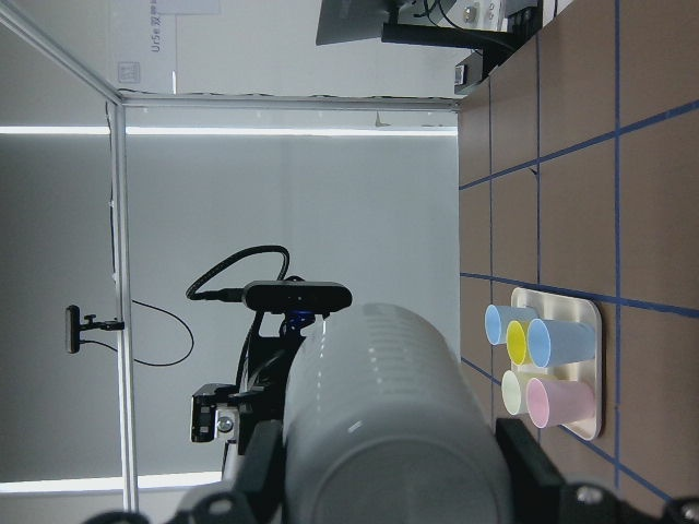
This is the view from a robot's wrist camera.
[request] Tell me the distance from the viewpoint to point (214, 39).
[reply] 232.6 cm.
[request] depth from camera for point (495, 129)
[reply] 114.9 cm.
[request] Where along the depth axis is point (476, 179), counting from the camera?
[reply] 127.9 cm.
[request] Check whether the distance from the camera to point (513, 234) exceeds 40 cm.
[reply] Yep.
